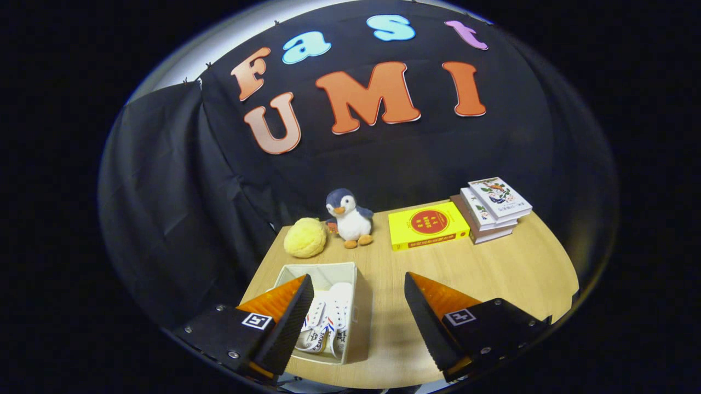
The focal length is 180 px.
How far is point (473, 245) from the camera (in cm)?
47.0
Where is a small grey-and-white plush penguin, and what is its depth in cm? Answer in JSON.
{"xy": [350, 219], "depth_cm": 59.5}
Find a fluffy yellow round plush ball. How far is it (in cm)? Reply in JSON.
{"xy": [304, 237], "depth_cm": 58.0}
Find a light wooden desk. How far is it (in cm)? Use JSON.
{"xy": [493, 268], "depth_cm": 37.1}
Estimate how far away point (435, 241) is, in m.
0.525
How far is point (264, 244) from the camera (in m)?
1.017
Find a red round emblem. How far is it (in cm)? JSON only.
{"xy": [429, 225], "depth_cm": 56.9}
